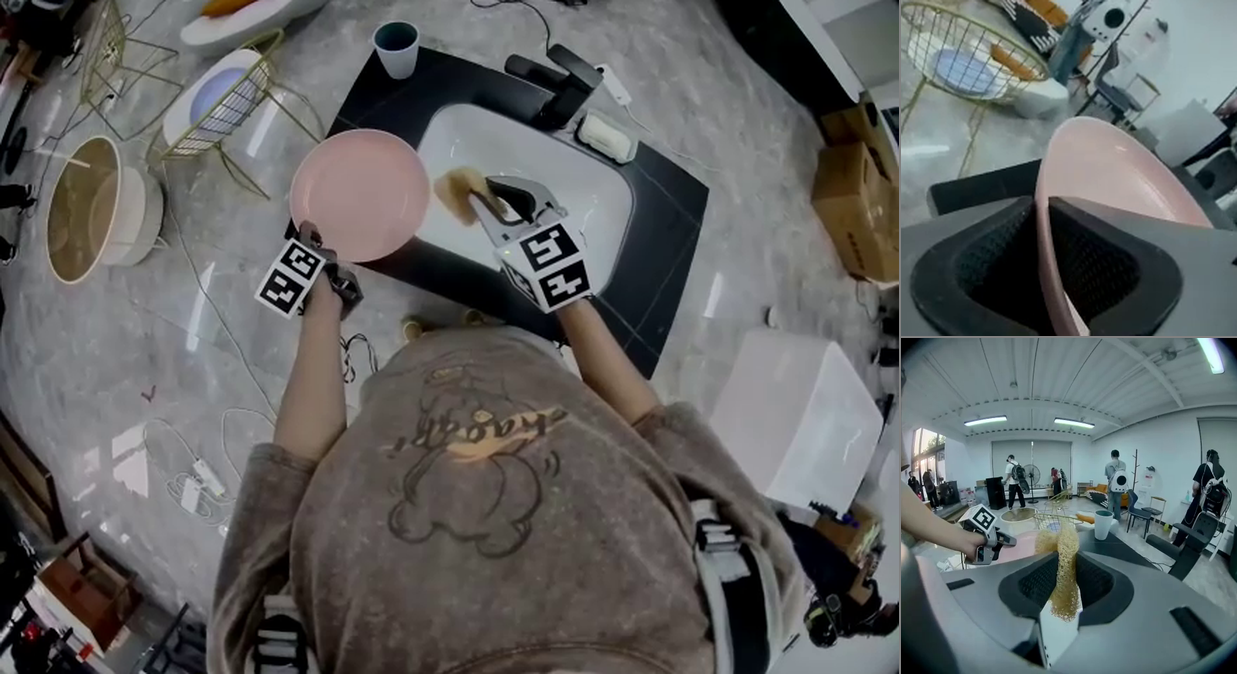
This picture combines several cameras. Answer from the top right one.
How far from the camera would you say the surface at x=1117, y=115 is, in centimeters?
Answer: 191.7 cm or so.
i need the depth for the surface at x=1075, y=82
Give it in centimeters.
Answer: Depth: 262.9 cm.
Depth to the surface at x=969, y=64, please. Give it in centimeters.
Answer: I'd estimate 63.4 cm.
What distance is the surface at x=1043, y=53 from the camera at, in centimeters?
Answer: Looks like 257.9 cm.
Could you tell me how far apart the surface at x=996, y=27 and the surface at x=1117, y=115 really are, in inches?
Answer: That's roughly 78.5 in.
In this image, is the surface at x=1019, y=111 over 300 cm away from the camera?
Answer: no
